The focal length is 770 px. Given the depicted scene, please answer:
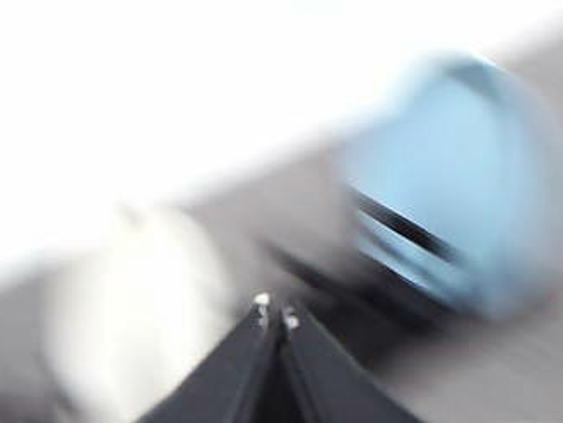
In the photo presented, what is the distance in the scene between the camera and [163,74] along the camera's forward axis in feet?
2.806

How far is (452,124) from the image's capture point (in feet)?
2.035

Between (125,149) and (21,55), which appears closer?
(21,55)

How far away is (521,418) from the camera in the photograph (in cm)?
52.6

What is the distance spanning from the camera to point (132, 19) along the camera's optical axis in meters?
0.812

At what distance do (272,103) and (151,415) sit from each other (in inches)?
34.17

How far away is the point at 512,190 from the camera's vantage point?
0.560m

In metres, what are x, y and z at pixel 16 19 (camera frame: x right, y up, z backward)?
(-0.258, 0.187, -0.747)

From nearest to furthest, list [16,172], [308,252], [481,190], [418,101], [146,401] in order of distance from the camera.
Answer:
[146,401]
[481,190]
[418,101]
[308,252]
[16,172]

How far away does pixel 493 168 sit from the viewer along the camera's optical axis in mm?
584

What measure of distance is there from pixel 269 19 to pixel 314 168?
0.623ft

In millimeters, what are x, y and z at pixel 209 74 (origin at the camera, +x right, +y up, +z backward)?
(-83, 158, -886)

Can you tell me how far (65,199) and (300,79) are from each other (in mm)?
318

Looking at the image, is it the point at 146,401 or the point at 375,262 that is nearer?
the point at 146,401

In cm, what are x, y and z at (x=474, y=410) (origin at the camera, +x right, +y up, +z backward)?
(13.1, -13.5, -54.0)

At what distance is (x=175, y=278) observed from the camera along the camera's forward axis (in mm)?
452

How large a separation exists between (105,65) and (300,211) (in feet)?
0.848

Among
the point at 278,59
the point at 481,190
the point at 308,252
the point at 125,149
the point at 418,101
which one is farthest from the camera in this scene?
the point at 278,59

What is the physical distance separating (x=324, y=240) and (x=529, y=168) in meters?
0.238

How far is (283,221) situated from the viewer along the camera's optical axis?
0.777m

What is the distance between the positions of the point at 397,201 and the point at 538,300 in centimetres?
13.5

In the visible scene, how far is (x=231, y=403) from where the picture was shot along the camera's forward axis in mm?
94

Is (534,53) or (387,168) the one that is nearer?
(387,168)
